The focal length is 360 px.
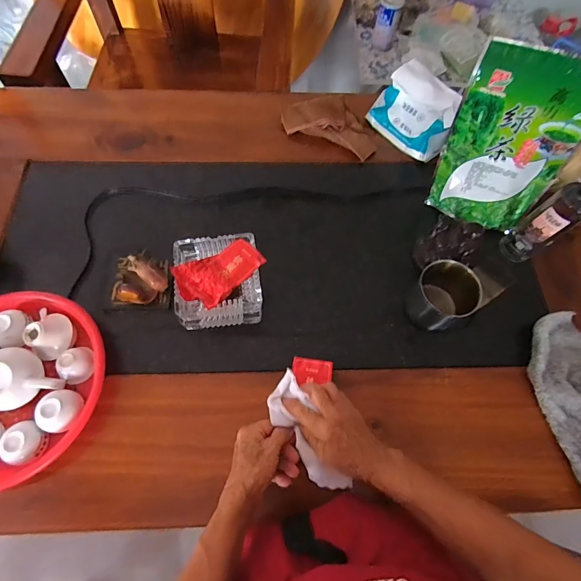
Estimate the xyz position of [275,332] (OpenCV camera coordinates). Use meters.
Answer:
(-0.023, 0.065, 0.555)

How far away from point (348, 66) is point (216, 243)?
1.313 m

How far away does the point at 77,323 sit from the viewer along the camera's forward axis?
0.520 metres

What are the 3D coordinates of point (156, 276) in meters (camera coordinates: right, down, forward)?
(-0.208, -0.022, 0.557)

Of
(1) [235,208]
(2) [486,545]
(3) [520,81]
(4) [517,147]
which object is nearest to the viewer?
(2) [486,545]

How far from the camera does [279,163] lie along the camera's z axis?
2.261 feet

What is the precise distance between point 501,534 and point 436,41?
1.234 m

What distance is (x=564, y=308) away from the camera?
22.53 inches

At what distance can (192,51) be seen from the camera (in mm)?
1266

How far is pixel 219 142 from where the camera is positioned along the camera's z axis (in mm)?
703

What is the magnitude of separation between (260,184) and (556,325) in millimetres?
544

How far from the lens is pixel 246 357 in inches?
21.36

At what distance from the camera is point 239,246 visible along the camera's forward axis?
0.531m

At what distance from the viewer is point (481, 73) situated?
50.5cm

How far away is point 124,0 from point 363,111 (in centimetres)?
119.3

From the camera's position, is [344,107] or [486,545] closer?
[486,545]

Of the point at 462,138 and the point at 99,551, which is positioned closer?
the point at 462,138

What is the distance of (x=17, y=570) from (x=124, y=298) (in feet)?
3.474

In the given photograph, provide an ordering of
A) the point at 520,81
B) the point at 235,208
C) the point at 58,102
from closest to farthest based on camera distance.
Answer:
the point at 520,81 < the point at 235,208 < the point at 58,102

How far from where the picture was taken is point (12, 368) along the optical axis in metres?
0.458

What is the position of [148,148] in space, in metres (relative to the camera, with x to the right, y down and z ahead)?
(-0.276, -0.274, 0.691)

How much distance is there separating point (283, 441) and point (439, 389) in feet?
0.792

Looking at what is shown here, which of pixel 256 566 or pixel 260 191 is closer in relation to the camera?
pixel 256 566
